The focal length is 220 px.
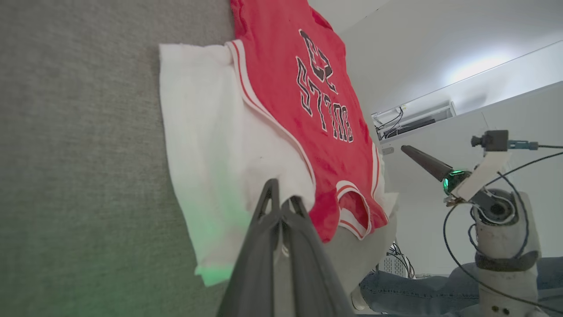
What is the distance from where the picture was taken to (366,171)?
34.5cm

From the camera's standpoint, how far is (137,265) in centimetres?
9.6

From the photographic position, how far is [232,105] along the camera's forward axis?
13.3 centimetres

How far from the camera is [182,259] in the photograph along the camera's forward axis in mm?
111

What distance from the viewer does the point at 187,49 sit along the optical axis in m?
0.12

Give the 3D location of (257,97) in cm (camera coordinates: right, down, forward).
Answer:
(-1.7, -4.0, 15.8)

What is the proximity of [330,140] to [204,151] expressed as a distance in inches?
7.23

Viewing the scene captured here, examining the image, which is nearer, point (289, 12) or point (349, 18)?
point (289, 12)

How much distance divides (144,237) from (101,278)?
0.83 inches

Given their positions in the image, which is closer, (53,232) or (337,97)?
(53,232)

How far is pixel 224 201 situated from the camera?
0.12 m

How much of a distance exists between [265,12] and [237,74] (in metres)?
0.10

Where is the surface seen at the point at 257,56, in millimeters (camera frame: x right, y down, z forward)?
(-18, -78, 174)

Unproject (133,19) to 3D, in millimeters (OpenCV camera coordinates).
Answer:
(-76, -70, 110)

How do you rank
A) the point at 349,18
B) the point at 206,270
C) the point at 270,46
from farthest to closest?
1. the point at 349,18
2. the point at 270,46
3. the point at 206,270

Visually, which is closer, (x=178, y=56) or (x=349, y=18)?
(x=178, y=56)

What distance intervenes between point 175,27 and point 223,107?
5.6 centimetres

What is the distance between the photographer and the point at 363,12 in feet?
2.02

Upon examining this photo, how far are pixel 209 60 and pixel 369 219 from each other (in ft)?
0.94

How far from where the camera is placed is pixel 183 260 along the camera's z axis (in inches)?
4.39

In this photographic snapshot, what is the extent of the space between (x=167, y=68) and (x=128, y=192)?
67 mm

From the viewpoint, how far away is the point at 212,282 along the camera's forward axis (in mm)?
120

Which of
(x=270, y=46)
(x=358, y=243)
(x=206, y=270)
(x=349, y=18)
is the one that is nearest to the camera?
(x=206, y=270)
